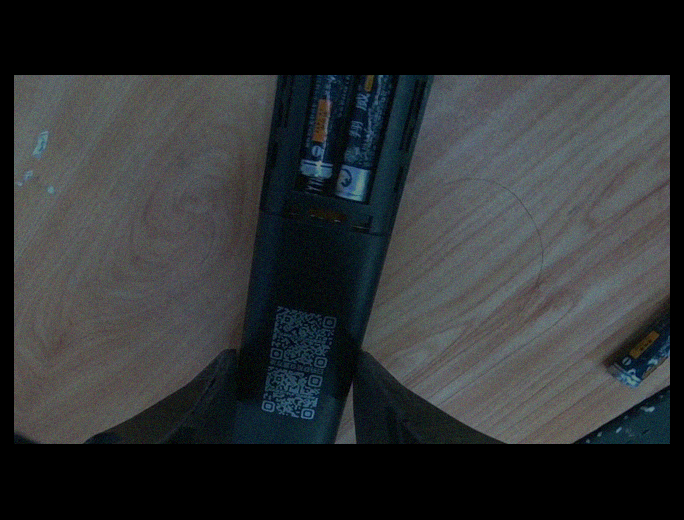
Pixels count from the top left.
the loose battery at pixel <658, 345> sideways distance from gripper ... Right by 12 cm.
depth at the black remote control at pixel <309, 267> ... 12 cm.
